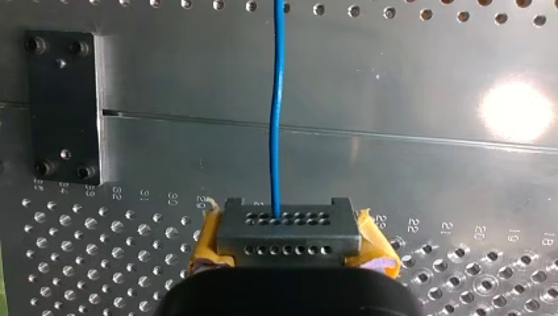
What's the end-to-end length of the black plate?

Roughly 9.9 cm.

